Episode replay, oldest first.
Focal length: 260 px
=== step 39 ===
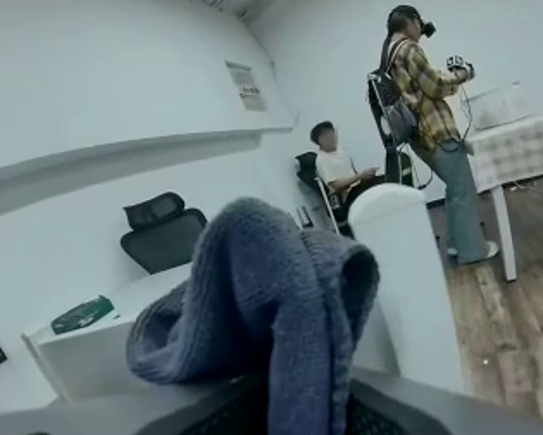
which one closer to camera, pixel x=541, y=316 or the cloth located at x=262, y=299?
Of pixel x=541, y=316 and the cloth located at x=262, y=299, nearest the camera position is the cloth located at x=262, y=299.
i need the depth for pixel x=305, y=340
Pixel x=305, y=340 appears at a camera distance of 0.061m.
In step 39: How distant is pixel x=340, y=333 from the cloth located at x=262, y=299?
A straight line from the cloth located at x=262, y=299 to pixel x=340, y=333 would be 0.022m long.
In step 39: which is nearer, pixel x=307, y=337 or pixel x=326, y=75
Pixel x=307, y=337 and pixel x=326, y=75 differ in depth, and the closer of them is pixel x=307, y=337.
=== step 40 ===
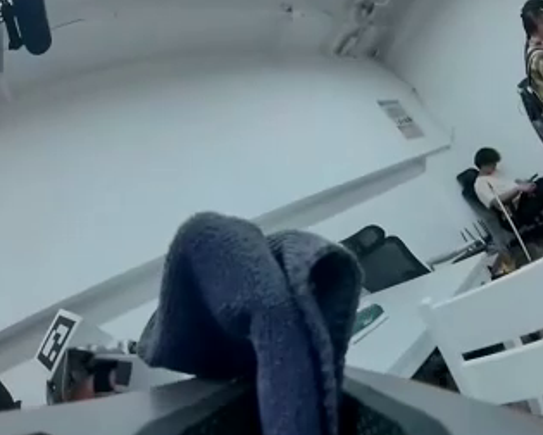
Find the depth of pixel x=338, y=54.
The depth of pixel x=338, y=54 is 2.758m.
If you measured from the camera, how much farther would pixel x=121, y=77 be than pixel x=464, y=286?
Pixel x=121, y=77 sits deeper in the scene than pixel x=464, y=286, by 1.124m.
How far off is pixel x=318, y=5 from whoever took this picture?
The picture puts pixel x=318, y=5 at a depth of 2.206m.
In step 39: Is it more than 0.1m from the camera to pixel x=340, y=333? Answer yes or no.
No.
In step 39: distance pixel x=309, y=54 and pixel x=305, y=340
A straight line from pixel x=309, y=54 to pixel x=305, y=340 would be 3.287m long.
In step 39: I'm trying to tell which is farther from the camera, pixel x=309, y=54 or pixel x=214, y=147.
In terms of distance to the camera, between pixel x=309, y=54 and pixel x=214, y=147 the larger belongs to pixel x=309, y=54.
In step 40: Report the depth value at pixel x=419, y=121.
From where the picture was taken, pixel x=419, y=121 is about 2.640m away.
